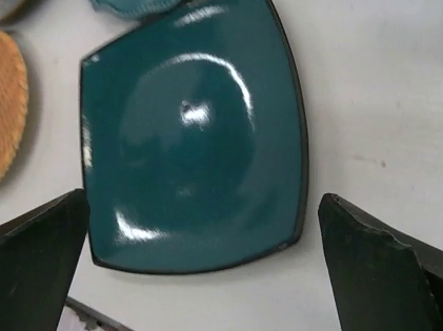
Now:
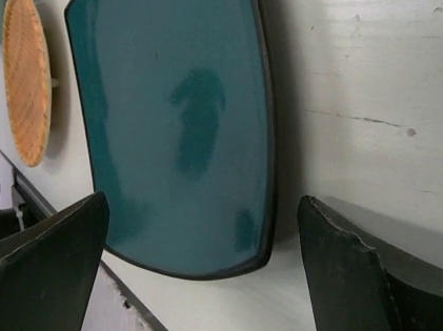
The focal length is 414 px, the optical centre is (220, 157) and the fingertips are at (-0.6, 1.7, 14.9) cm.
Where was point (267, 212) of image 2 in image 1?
[301, 204]
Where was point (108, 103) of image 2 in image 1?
[122, 139]
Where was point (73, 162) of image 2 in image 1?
[23, 197]
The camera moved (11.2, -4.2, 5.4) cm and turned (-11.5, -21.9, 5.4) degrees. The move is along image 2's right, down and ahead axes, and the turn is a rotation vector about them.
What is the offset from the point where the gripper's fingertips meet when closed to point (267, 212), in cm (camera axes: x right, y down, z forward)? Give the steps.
In image 1: (301, 204)
Lens distortion: small
Without the rotation = (301, 204) rotated by (11.5, 21.9, -5.4) degrees = (489, 103)
Disparity in x = 489 - 267 = 222 px
Pixels from centre = 489 - 220 = 269 px
Depth = (focal length * move right - pixels from centre * move ahead) / disparity = (414 * 11.2 - 269 * 5.4) / 222 = (4636.8 - 1452.6) / 222 = 3184.2 / 222 = 14.3 cm
Right of the camera = (x - centre x) * depth / focal length = (267 - 220) * 14.3 / 414 = 1.6 cm
Down from the camera = (y - centre y) * depth / focal length = (212 - 157) * 14.3 / 414 = 1.9 cm
From the fingertips = (right, down, depth) - fingertips = (1.6, 1.9, 14.3) - (-0.6, 1.7, 14.9) = (2.2, 0.2, -0.6) cm
Between the fingers? maybe
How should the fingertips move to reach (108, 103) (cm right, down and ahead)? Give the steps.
In image 1: (122, 139)
Lens distortion: small
Without the rotation = (122, 139) rotated by (11.5, 21.9, -5.4) degrees = (277, 56)
Disparity in x = 277 - 108 = 169 px
Pixels from centre = 277 - 220 = 57 px
Depth = (focal length * move right - pixels from centre * move ahead) / disparity = (414 * 11.2 - 57 * 5.4) / 169 = (4636.8 - 307.8) / 169 = 4329 / 169 = 25.6 cm
Right of the camera = (x - centre x) * depth / focal length = (108 - 220) * 25.6 / 414 = -6.9 cm
Down from the camera = (y - centre y) * depth / focal length = (103 - 157) * 25.6 / 414 = -3.3 cm
From the fingertips = (right, down, depth) - fingertips = (-6.9, -3.3, 25.6) - (-0.6, 1.7, 14.9) = (-6.3, -5.0, 10.7) cm
Between the fingers? no
